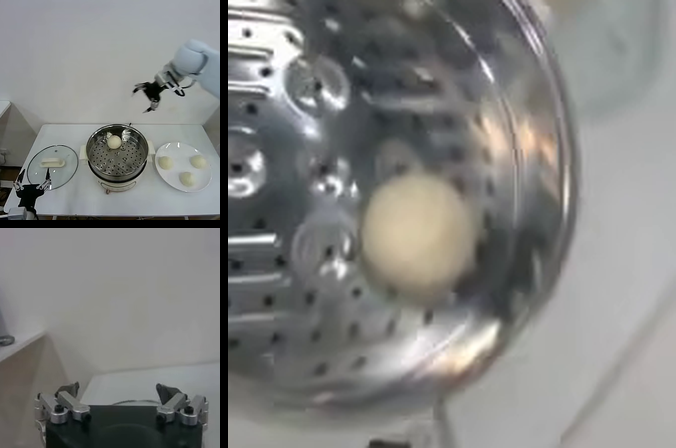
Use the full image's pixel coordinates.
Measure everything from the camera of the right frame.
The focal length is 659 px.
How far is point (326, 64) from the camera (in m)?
0.42
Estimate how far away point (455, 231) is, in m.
0.42
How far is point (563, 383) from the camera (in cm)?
68.4
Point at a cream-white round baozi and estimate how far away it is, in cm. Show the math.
Pixel: (418, 230)
Edges: (372, 197), (463, 271)
Span in the image = sqrt((463 - 372)^2 + (271 - 197)^2) = 117 px
Actual span: about 7.4 cm
Depth = focal length * actual span / span in the image = 659 * 7.4 / 117 = 41.7 cm
